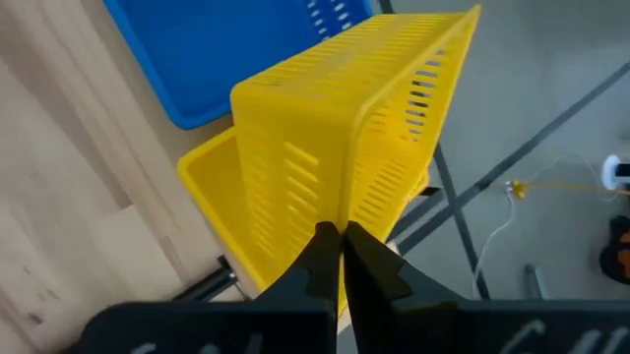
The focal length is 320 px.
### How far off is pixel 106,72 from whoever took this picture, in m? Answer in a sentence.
The distance between the lens and pixel 106,72 is 0.336 meters.

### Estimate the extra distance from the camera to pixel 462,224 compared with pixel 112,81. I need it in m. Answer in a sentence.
The front-to-back separation from pixel 112,81 back to pixel 462,224 is 1.517 meters.

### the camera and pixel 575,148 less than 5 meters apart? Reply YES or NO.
YES

